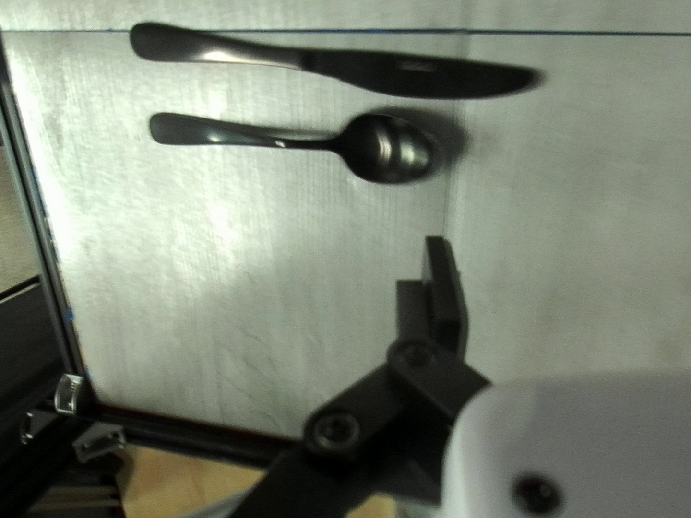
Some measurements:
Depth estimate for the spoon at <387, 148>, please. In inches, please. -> Around 11.3 inches.
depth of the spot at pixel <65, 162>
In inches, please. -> Around 15.1 inches.
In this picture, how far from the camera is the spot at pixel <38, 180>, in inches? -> Around 15.9 inches.
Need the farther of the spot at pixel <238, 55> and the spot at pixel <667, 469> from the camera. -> The spot at pixel <238, 55>.
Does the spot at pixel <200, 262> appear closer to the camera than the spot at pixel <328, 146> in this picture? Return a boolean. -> False
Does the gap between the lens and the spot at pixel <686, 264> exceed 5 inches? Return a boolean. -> True
